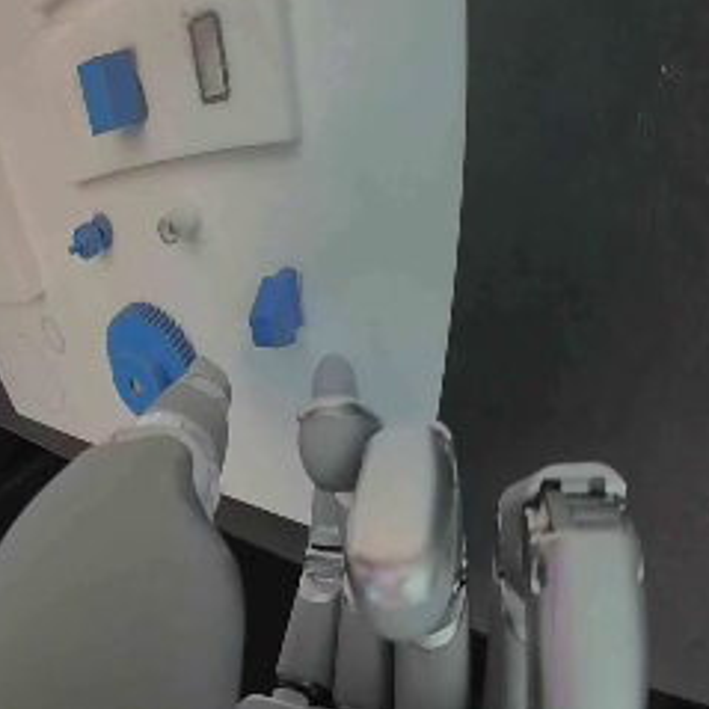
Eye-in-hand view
Between point (x=137, y=336) and point (x=185, y=143), the greater distance from the camera belongs to point (x=137, y=336).
Taking depth into account, point (x=375, y=369) and point (x=188, y=143) are 3.9 inches apart.
The z-distance from the camera to point (x=188, y=143) is 5.2 inches.
When point (x=375, y=369) and point (x=585, y=170) are compared by distance to the camera, the closer is point (x=585, y=170).
